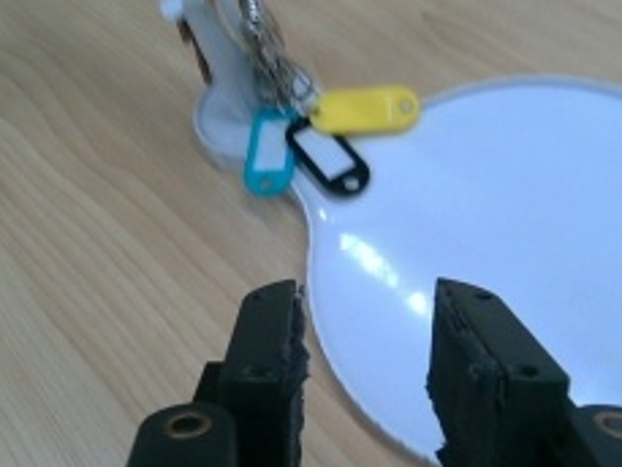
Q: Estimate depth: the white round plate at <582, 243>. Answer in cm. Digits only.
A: 21.9
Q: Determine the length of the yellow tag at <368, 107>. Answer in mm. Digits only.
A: 48
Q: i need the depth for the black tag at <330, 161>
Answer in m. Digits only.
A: 0.254
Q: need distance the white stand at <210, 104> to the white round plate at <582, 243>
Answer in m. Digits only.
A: 0.180
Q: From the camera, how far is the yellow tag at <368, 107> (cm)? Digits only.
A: 25.8
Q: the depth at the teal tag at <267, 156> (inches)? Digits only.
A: 10.4
